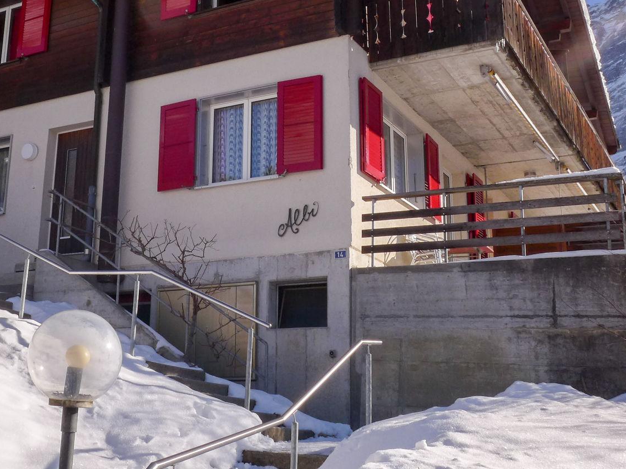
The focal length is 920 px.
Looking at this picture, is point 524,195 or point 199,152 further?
point 524,195

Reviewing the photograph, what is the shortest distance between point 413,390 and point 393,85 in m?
4.40

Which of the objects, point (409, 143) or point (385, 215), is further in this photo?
point (409, 143)

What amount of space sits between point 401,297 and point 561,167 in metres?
7.32

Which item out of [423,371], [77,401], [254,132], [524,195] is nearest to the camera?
[77,401]

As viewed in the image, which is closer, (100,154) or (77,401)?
(77,401)

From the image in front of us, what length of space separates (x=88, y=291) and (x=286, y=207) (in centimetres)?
254

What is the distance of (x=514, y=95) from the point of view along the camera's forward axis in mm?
12730

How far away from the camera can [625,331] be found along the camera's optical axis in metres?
8.95

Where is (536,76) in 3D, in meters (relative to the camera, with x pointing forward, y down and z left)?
(12.44, -2.11, -2.96)

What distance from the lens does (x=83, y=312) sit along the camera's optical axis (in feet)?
10.7

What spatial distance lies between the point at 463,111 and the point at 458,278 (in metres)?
4.51

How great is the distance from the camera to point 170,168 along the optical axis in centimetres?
1194

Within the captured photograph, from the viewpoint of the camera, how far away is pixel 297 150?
11.1 metres

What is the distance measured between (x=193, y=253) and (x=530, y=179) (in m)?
4.21

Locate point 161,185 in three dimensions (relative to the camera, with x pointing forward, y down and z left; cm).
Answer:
(1198, -63, 199)

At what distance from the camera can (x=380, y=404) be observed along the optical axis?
988cm

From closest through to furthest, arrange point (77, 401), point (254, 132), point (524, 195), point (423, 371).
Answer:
point (77, 401), point (423, 371), point (254, 132), point (524, 195)

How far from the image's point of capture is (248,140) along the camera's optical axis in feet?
38.5

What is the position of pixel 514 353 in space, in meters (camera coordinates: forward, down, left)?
(9.36, 1.15, -1.95)

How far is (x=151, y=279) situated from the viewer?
463 inches

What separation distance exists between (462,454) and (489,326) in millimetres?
3800

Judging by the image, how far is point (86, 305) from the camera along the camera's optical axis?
416 inches
